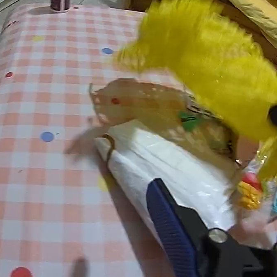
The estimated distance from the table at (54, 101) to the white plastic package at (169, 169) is 0.14 metres.
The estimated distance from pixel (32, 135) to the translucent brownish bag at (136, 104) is 0.12 metres.
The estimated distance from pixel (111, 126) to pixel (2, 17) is 1.22 metres.
